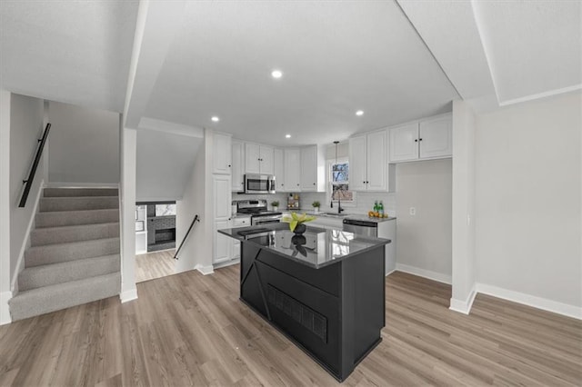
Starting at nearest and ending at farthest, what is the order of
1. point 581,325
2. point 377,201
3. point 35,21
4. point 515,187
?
point 35,21 → point 581,325 → point 515,187 → point 377,201

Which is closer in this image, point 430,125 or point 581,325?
point 581,325

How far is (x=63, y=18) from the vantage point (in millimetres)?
1420

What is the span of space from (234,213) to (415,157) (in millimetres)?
3516

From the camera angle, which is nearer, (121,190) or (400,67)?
(400,67)

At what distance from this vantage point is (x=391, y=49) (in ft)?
5.69

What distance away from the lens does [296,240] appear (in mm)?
2244

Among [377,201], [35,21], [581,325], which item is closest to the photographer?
[35,21]

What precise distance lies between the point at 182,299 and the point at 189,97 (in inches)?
101

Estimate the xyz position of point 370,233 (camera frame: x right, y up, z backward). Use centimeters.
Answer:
(131, -67, -376)

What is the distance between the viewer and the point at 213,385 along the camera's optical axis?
166cm

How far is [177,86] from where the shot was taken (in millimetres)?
2375

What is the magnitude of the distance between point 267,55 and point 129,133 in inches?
92.9

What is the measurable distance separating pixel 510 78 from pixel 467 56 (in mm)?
1003

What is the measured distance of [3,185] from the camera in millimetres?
2447

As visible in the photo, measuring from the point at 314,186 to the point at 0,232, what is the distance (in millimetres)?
4606

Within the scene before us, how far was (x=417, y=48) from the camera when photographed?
5.67 feet

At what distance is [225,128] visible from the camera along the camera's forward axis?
13.0 ft

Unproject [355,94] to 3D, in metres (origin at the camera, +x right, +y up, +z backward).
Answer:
(0.72, 1.12, -2.55)

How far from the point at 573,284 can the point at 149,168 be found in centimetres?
627

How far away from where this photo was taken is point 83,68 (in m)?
2.01

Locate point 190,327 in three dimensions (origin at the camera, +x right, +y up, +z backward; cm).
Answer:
(-105, -141, -239)

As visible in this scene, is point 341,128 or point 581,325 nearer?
point 581,325
